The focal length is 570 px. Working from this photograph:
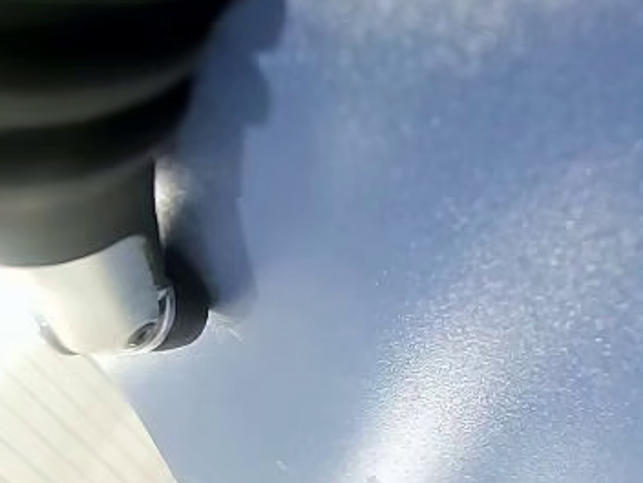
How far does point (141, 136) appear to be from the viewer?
0.080 meters

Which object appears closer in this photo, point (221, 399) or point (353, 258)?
point (353, 258)

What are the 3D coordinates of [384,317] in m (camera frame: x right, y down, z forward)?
(0.011, 0.013, 0.097)

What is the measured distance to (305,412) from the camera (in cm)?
12.9

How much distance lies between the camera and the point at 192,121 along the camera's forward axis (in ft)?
0.285

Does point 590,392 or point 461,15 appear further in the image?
point 590,392

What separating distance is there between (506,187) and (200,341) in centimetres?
8.7

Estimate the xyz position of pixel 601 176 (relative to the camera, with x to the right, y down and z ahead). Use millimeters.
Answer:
(32, -7, 64)

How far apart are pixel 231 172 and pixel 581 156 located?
0.052 metres

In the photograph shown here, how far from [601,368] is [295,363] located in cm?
6.1

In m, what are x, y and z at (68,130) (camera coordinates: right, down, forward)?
(-0.031, -0.014, 0.072)

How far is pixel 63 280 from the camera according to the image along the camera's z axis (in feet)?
0.303

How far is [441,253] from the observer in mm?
82

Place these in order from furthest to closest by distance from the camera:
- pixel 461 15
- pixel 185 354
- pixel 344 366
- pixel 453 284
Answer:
1. pixel 185 354
2. pixel 344 366
3. pixel 453 284
4. pixel 461 15

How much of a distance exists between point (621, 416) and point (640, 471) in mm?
12

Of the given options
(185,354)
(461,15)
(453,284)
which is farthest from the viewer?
(185,354)

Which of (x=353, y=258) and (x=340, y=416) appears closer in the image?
(x=353, y=258)

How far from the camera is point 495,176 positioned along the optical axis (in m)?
0.070

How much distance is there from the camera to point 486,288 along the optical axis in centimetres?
8.2

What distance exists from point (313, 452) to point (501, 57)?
105 millimetres

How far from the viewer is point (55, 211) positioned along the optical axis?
82mm

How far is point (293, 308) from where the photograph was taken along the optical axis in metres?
0.109
